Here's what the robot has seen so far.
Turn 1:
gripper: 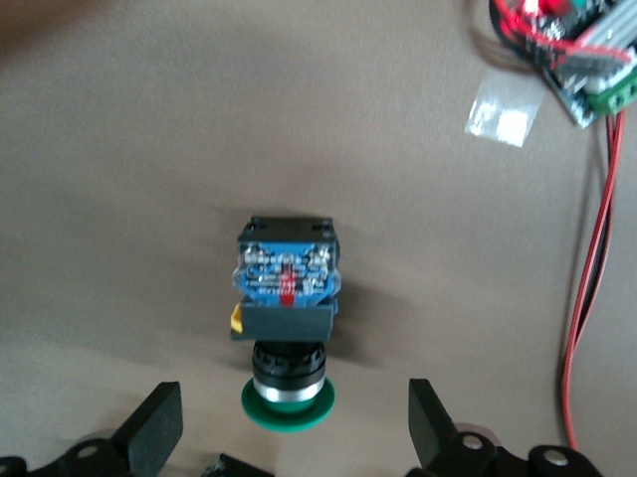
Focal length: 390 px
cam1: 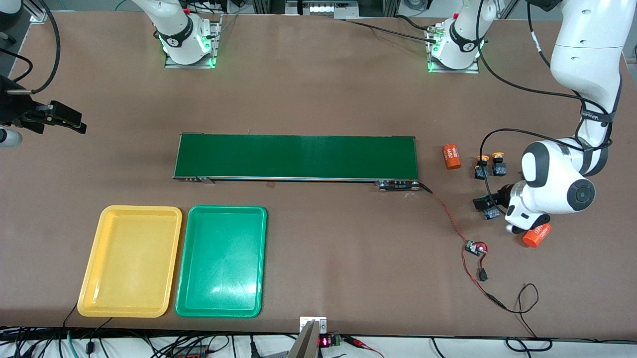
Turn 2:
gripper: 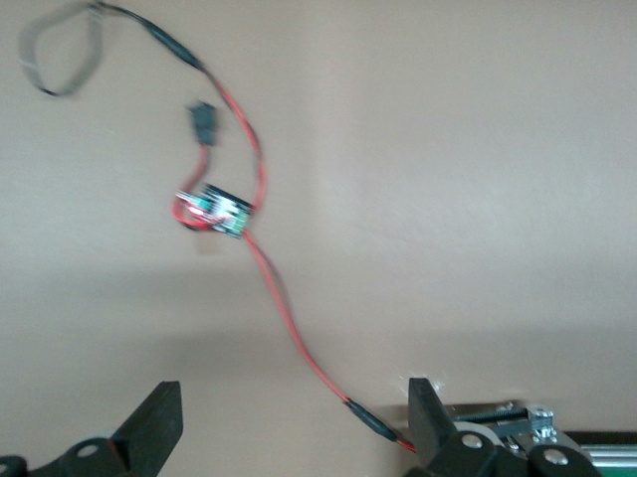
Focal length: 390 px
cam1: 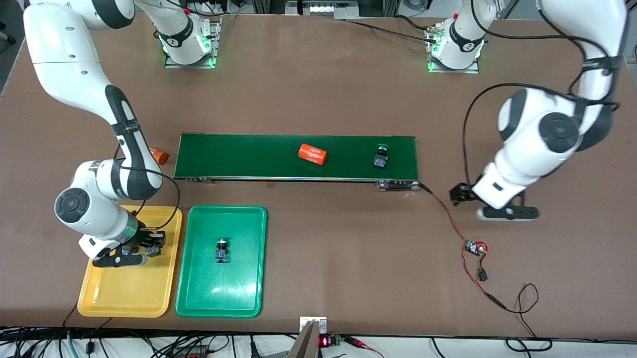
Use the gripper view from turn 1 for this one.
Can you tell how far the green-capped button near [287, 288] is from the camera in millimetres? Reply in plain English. Looking through the camera, the green-capped button near [287, 288] is about 134 millimetres away.
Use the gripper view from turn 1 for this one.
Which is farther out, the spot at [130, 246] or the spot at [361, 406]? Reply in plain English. Depth comparison of the spot at [130, 246] and the spot at [361, 406]: the farther is the spot at [361, 406].
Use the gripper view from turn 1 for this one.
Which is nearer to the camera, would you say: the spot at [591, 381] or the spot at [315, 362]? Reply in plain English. Between the spot at [591, 381] and the spot at [315, 362], the one more in the foreground is the spot at [315, 362].
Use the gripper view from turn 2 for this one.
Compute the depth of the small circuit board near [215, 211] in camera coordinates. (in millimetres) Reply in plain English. The camera's distance to the small circuit board near [215, 211] comes out to 358 millimetres.
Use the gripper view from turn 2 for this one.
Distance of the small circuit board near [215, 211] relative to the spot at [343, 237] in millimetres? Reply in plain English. Measured in 3D, the distance from the spot at [343, 237] to the small circuit board near [215, 211] is 123 millimetres.
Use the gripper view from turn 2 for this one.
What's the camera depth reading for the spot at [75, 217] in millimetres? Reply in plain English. The camera sees the spot at [75, 217] at a depth of 368 millimetres.
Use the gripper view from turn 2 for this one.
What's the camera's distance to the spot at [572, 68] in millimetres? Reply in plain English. The distance from the camera to the spot at [572, 68] is 367 millimetres.
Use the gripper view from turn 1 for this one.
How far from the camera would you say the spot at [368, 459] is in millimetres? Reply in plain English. Looking through the camera, the spot at [368, 459] is about 201 millimetres away.
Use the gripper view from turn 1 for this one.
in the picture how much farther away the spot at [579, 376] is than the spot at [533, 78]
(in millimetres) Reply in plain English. Relative to the camera, the spot at [579, 376] is deeper than the spot at [533, 78] by 49 millimetres.
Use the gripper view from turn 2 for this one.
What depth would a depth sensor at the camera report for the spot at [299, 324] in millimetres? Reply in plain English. The depth of the spot at [299, 324] is 370 millimetres.
